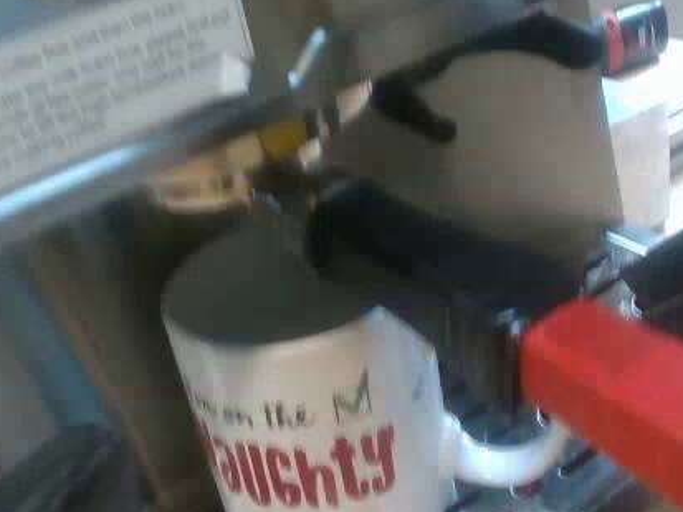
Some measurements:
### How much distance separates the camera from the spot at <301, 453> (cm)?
Approx. 28.9 cm.

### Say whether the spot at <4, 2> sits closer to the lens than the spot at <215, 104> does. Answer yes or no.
Yes.

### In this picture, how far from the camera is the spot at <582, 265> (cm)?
Approx. 44.7 cm.

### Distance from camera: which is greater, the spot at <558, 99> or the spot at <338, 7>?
The spot at <558, 99>.

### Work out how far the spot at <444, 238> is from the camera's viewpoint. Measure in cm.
Approx. 21.5 cm.

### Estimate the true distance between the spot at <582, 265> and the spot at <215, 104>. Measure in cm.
Approx. 28.2 cm.

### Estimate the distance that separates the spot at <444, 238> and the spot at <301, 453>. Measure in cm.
Approx. 10.1 cm.

